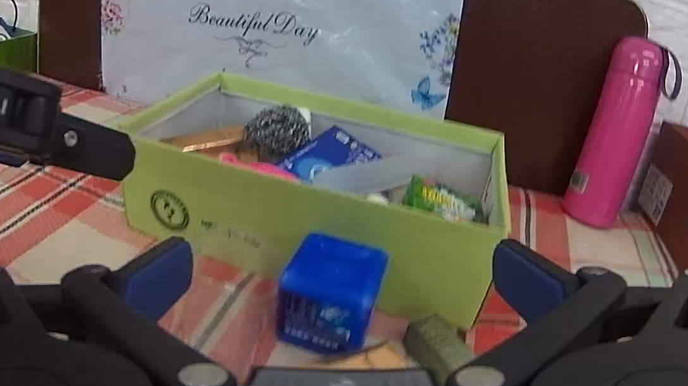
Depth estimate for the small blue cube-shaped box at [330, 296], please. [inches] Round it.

10

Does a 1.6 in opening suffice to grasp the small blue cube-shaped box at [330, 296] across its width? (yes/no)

no

